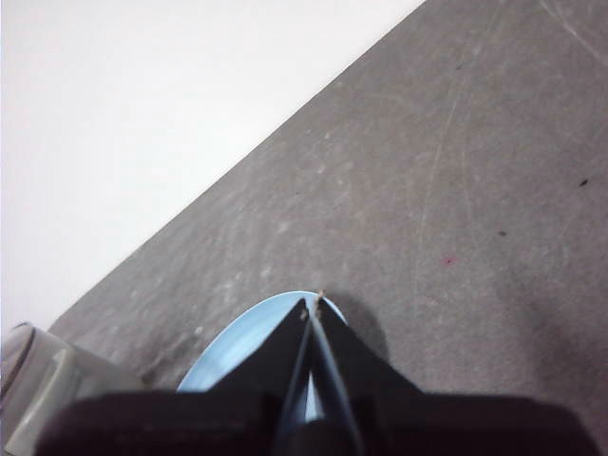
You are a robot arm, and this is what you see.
Prompt: Give me the range from the camera to the spot at pixel (172, 106). Answer in a sentence.
Response: In camera coordinates, the spot at pixel (172, 106) has a depth of 750 millimetres.

Prompt: Give me the range from the camera to the spot at pixel (232, 54). Answer in a sentence.
Response: In camera coordinates, the spot at pixel (232, 54) has a depth of 705 millimetres.

Prompt: Give me the range from the camera to the spot at pixel (310, 395). Answer in a sentence.
Response: In camera coordinates, the spot at pixel (310, 395) has a depth of 227 millimetres.

Prompt: Give me the range from the camera to the spot at pixel (70, 64). Answer in a sentence.
Response: In camera coordinates, the spot at pixel (70, 64) has a depth of 706 millimetres.

Prompt: Give me the range from the camera to the spot at pixel (421, 328). Answer in a sentence.
Response: In camera coordinates, the spot at pixel (421, 328) has a depth of 263 millimetres.

Prompt: Give me the range from the camera to the spot at pixel (396, 123). Answer in a sentence.
Response: In camera coordinates, the spot at pixel (396, 123) has a depth of 460 millimetres.

Prompt: From the spot at pixel (70, 64), how far is the spot at pixel (396, 123)? Answer in a sentence.
Response: The vector from the spot at pixel (70, 64) to the spot at pixel (396, 123) has a length of 567 millimetres.

Prompt: Find the depth of the spot at pixel (329, 397). Answer in a sentence.
Response: The spot at pixel (329, 397) sits 93 millimetres from the camera.

